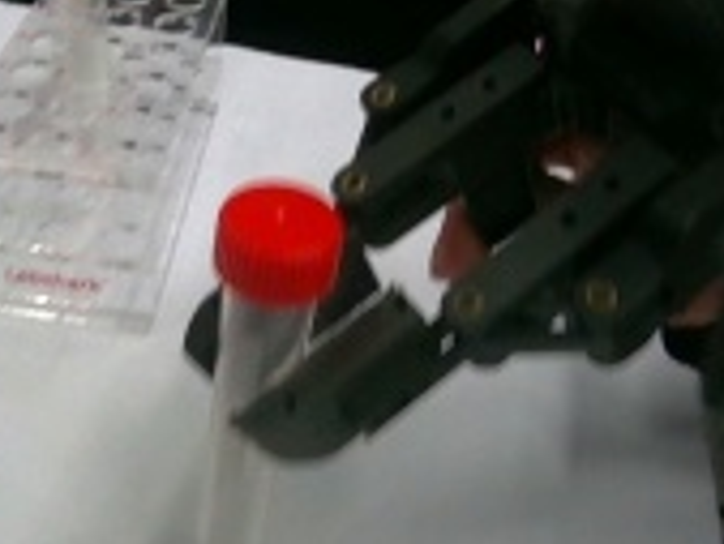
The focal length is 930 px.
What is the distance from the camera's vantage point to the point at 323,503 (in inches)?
12.22

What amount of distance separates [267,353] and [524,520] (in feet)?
0.56

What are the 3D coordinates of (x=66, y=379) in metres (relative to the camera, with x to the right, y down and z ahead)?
(-0.107, 0.039, 0.329)

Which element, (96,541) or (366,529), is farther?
(366,529)

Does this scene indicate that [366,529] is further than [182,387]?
No

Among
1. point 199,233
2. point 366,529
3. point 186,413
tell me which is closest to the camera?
point 366,529

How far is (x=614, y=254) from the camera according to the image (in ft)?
0.56

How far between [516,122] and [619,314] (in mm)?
55

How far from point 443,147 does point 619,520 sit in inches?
7.01

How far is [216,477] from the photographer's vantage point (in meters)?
0.20

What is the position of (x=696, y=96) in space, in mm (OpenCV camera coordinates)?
(59, -32, 175)

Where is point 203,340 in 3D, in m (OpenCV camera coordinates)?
(-0.033, 0.014, 0.191)

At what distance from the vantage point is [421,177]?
19.9 centimetres

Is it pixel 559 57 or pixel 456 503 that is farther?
pixel 456 503

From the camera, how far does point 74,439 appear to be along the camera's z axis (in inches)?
12.29

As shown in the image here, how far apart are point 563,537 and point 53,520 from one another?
163mm

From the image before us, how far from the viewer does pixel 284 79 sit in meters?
0.50

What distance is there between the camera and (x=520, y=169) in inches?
8.38

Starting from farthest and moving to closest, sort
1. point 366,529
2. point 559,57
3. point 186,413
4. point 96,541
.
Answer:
point 186,413 > point 366,529 > point 96,541 > point 559,57

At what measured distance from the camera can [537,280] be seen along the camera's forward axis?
168 mm

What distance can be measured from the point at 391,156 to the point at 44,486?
0.574 ft

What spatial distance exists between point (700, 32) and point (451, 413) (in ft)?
0.67

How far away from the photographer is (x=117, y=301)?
0.35 m
